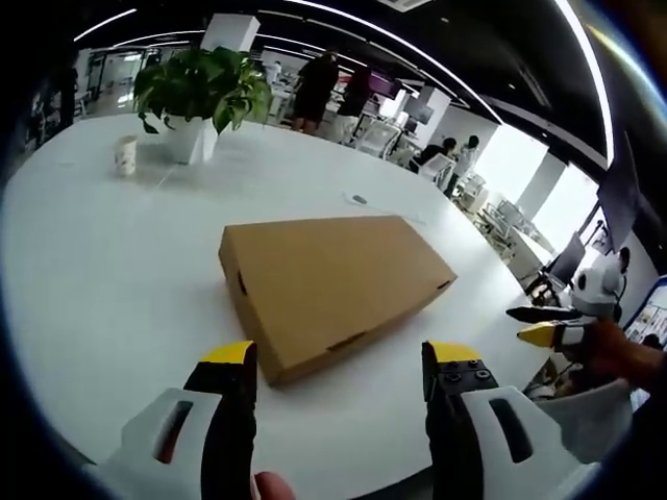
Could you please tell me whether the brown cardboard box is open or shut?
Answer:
The brown cardboard box is shut.
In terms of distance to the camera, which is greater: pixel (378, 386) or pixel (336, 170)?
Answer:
pixel (336, 170)
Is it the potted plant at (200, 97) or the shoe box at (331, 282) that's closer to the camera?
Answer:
the shoe box
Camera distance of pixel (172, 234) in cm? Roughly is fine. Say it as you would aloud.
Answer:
twenty-seven centimetres
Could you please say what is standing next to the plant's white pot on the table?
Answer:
A small patterned paper cup is standing next to the white pot.
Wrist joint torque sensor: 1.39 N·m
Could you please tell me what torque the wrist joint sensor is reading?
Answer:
The wrist joint torque sensor is reading 1.39 N·m.
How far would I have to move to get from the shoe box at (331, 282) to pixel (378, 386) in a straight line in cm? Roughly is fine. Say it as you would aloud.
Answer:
fifteen centimetres
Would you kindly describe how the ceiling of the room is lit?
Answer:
The dark ceiling is lit by long, bright white strip lights.
